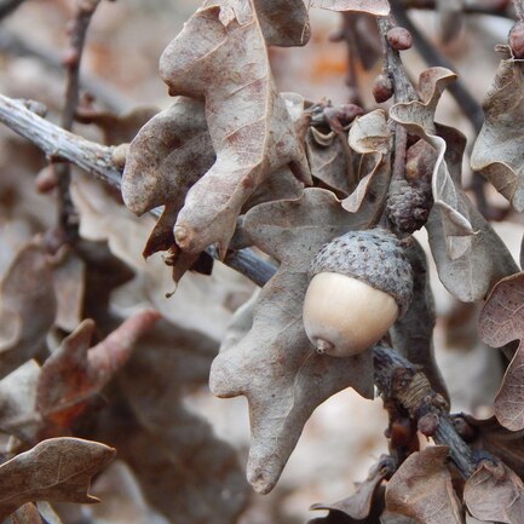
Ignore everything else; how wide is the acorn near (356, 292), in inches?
about 0.7 in
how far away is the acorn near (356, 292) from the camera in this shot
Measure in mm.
about 250 mm
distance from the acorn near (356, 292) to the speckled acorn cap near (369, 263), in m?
about 0.006 m
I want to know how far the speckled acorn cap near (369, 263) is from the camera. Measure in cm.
about 25.4 cm
